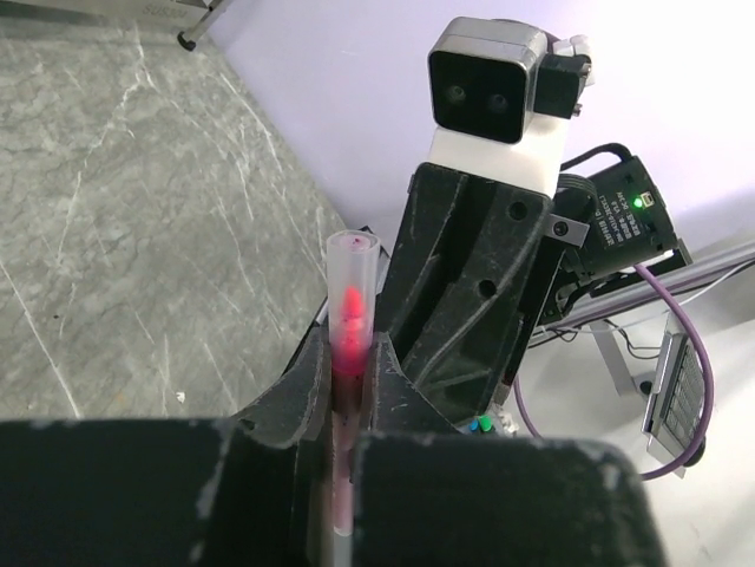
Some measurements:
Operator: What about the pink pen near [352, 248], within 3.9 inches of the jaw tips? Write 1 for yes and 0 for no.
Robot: 1
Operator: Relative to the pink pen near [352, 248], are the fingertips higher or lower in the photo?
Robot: lower
